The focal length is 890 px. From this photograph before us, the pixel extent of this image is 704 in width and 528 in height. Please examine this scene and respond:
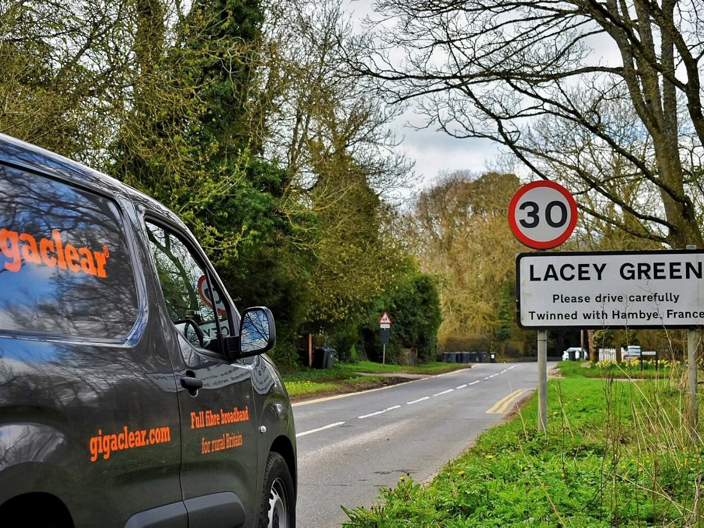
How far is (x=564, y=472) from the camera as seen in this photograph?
21.2ft

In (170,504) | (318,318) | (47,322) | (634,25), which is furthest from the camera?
(318,318)

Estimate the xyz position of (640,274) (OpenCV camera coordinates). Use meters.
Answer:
(3.05, 0.11, 9.49)

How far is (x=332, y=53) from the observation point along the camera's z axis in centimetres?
1188

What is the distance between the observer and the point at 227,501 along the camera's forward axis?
12.6 feet

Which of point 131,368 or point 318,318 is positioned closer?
point 131,368

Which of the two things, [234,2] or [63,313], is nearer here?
[63,313]

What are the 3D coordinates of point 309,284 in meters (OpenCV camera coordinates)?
(-1.47, 0.71, 30.59)

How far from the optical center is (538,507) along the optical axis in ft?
18.6

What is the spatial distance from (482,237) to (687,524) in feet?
188

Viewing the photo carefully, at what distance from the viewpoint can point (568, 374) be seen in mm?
39659

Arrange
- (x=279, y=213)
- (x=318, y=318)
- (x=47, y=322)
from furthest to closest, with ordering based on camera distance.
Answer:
(x=318, y=318) > (x=279, y=213) > (x=47, y=322)

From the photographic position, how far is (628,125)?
49.6 ft

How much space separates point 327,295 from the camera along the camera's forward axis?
32.2 metres

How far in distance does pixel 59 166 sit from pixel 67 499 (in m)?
1.15

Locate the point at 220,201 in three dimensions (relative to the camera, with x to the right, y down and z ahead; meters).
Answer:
(-3.72, -1.76, 25.12)

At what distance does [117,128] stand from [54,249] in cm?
1336

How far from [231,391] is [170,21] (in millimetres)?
14757

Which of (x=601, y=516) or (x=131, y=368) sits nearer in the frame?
(x=131, y=368)

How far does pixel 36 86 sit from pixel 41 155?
1247 cm

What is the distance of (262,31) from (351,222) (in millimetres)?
7492

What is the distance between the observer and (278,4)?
27914 millimetres

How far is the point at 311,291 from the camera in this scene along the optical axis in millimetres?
31276
